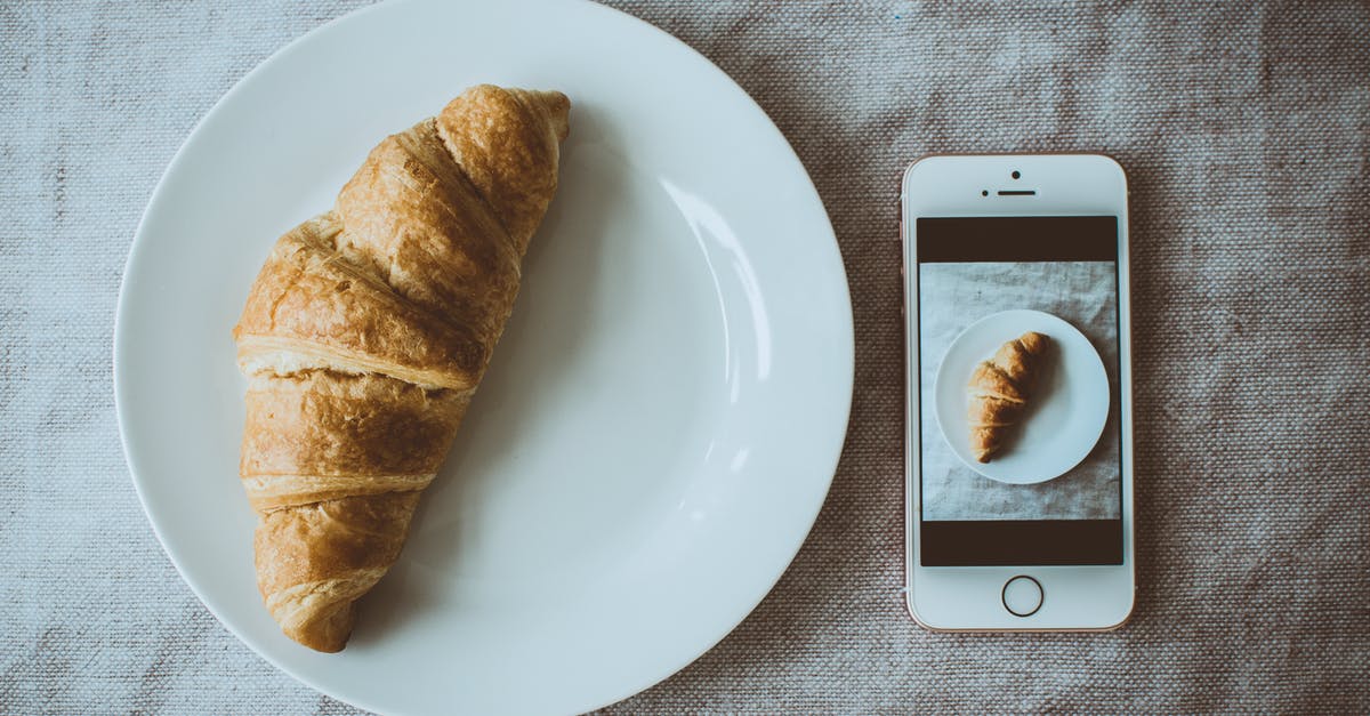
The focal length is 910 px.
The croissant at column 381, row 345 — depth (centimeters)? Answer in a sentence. Measured from the camera, the croissant at column 381, row 345 is 20.9 centimeters away.
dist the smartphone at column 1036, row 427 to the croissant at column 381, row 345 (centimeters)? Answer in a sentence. The smartphone at column 1036, row 427 and the croissant at column 381, row 345 are 17.0 centimeters apart.
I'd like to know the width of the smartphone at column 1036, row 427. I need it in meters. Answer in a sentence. A grasp on the smartphone at column 1036, row 427 requires a jaw opening of about 0.060 meters.
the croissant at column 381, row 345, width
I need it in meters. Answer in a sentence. Edge to edge, the croissant at column 381, row 345 spans 0.059 meters.
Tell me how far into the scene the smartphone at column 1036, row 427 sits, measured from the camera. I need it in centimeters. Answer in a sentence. The range from the camera to the smartphone at column 1036, row 427 is 24.6 centimeters.
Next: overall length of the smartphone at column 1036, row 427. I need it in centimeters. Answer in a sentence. The actual length of the smartphone at column 1036, row 427 is close to 12.9 centimeters.
